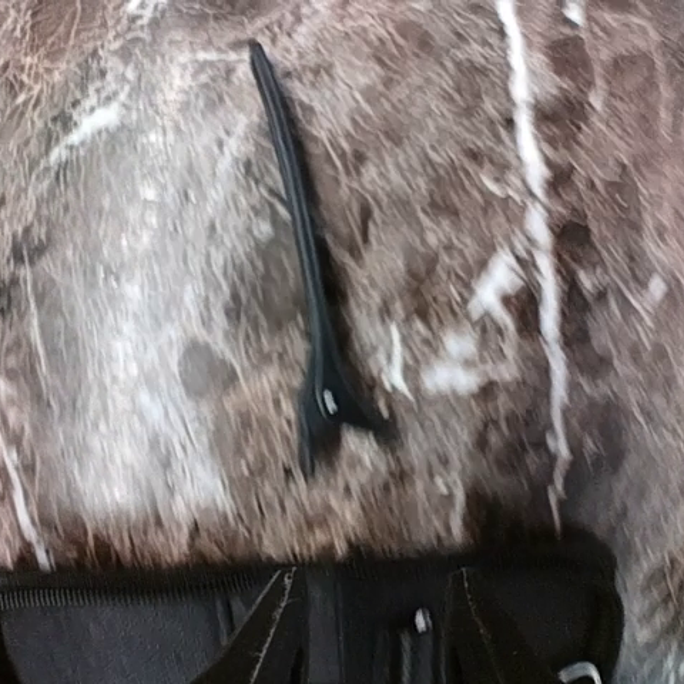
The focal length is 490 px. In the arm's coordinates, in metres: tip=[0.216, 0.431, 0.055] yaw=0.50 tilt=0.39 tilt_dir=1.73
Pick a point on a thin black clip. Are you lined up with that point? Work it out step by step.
Thin black clip: pixel (307, 271)
Where the gripper would land: (359, 515)
Error right in the image ≈ -0.013 m
Error up in the image ≈ 0.068 m
Image right, in the arm's axes = (cos(yaw), sin(yaw)) = (cos(0.50), sin(0.50)) = (0.878, 0.479)
Image up, in the arm's axes = (-sin(yaw), cos(yaw)) = (-0.479, 0.878)
Move = error right × image right + error up × image up = -0.013 × (0.878, 0.479) + 0.068 × (-0.479, 0.878) = (-0.044, 0.053) m
New position = tip + move = (0.216, 0.431) + (-0.044, 0.053) = (0.172, 0.484) m
Length of the move = √((-0.044)² + 0.053²) = 0.069 m
Lined up (within 0.02 m)? 0.069 ≥ 0.02, so no
